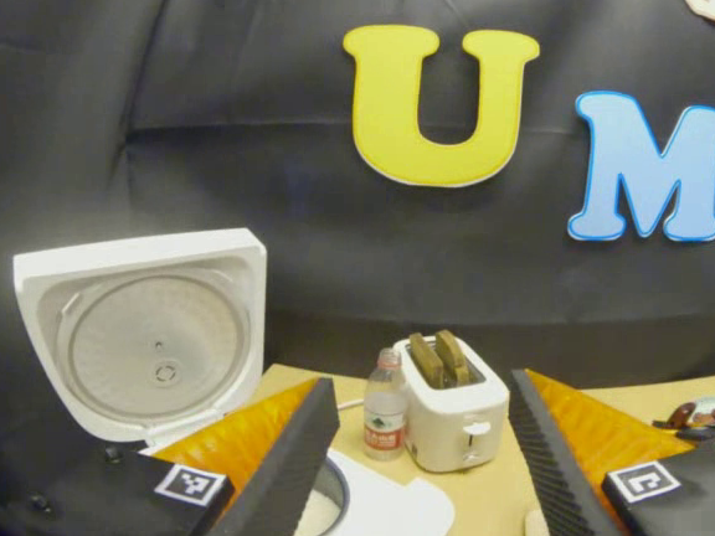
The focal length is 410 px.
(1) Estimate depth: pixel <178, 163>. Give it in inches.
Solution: ~30.8 inches.
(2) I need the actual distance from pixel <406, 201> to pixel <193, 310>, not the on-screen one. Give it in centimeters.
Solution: ~46.9 centimeters.
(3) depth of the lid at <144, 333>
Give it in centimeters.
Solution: ~34.4 centimeters.
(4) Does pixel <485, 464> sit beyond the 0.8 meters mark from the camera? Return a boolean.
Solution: False
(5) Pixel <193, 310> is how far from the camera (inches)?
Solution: ~15.1 inches.
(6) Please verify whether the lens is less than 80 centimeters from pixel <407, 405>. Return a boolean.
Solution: True
